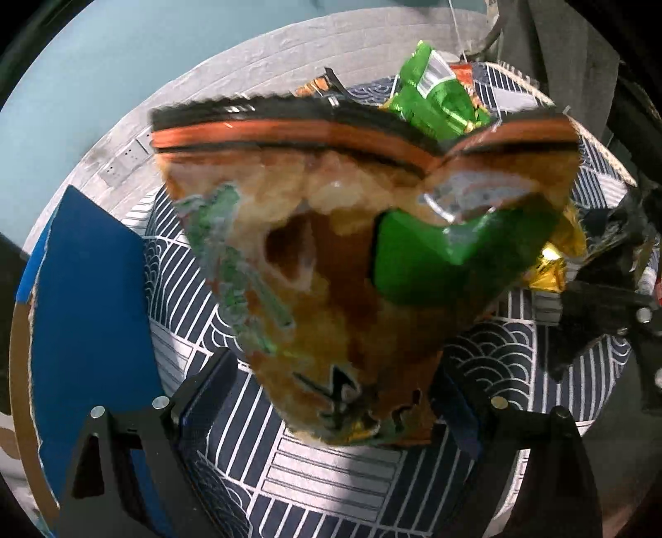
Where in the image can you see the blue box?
(91, 298)

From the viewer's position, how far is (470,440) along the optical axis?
0.200 feet

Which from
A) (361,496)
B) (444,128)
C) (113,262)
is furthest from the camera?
(113,262)

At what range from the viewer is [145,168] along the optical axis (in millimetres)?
577

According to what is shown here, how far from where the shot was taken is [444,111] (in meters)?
0.118

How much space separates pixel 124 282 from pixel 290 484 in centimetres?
19.6

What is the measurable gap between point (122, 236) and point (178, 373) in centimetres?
14.4

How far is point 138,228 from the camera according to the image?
233 mm

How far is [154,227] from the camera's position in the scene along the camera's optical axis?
0.690 feet

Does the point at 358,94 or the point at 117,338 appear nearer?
the point at 117,338

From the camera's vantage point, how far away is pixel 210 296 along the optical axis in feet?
0.568

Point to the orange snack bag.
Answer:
[352,248]

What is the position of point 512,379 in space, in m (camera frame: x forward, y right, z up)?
(0.120, 0.115, -0.063)

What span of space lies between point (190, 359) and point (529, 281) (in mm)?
211

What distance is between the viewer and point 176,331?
16.1 centimetres

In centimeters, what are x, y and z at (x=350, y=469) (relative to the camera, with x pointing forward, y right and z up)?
(11.6, 1.2, -11.0)

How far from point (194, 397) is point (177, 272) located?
0.142 m

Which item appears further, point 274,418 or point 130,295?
point 130,295

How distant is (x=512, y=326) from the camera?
13.8cm
